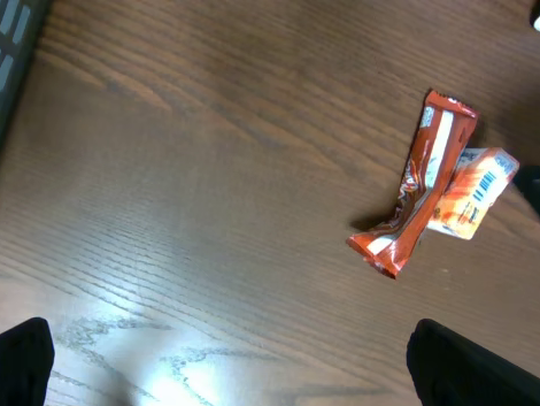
Measure longest side of the packet near 487,167. I need it in centimetres.

7.6

Tell me the distance from the viewpoint to the packet near 487,167. I need it in centimetres.

29.5

Please estimate how far the packet near 487,167 lies from the red-orange candy bar near 385,245. I need it in centimetres.

10.0

